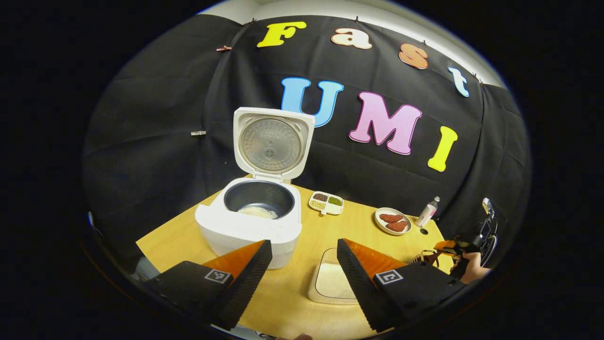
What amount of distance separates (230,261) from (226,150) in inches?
36.80

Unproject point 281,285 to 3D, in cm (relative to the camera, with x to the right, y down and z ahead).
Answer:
(-5.3, 32.8, 28.1)

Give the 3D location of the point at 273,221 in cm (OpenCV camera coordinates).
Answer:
(-5.8, 11.0, 28.5)

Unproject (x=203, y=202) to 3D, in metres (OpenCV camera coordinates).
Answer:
(-0.421, 0.141, 0.528)

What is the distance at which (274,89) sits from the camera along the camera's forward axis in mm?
708

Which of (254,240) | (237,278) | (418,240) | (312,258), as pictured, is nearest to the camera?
(237,278)

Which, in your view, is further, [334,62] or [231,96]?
[231,96]

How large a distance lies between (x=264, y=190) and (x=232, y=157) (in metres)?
0.554

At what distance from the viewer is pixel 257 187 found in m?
0.493

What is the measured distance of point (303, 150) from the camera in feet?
1.474

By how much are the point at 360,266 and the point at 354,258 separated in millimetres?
13

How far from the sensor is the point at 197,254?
11.69 inches

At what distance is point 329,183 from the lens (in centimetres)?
83.4

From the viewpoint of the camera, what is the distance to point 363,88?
596mm

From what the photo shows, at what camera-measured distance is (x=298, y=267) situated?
13.85 inches

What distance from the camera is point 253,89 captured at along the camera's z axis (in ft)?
2.369

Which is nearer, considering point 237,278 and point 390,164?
point 237,278

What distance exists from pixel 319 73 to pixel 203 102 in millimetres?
726

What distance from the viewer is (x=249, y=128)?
1.357 ft

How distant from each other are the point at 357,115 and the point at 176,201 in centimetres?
123.0

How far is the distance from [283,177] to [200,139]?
28.36 inches

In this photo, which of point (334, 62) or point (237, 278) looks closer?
point (237, 278)

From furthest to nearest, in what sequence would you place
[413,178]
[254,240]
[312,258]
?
[413,178]
[312,258]
[254,240]
